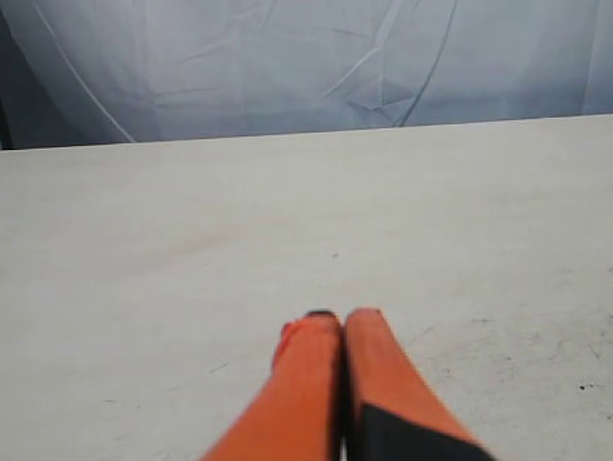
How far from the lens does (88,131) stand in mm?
769

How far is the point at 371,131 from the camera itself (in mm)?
688

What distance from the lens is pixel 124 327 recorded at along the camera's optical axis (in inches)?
17.07

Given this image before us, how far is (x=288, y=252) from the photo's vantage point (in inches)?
19.63

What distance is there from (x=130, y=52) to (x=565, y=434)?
549 millimetres

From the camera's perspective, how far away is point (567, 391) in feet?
1.226

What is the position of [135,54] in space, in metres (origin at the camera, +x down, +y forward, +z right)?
(-0.183, 0.693, -0.178)

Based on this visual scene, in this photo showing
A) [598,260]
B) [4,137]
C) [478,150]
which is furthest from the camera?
[4,137]

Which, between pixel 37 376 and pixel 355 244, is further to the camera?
pixel 355 244

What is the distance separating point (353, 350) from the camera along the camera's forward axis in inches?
3.95

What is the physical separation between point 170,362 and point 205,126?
38.2cm

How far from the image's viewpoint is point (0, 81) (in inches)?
34.96

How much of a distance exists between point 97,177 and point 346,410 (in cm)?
55.2

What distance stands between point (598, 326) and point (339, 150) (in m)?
0.309

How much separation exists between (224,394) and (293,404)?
30.6 centimetres

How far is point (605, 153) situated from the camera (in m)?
0.633

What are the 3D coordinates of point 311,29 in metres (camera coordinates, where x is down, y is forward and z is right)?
(-0.214, 0.694, 0.005)

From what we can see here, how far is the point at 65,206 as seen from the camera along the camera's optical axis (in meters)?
0.573

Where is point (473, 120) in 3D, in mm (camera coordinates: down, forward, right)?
(-128, 768, 196)

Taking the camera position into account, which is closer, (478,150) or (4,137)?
(478,150)

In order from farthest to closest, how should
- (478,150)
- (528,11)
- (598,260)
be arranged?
(528,11) > (478,150) > (598,260)

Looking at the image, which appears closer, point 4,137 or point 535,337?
point 535,337

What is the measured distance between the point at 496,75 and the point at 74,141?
19.59 inches
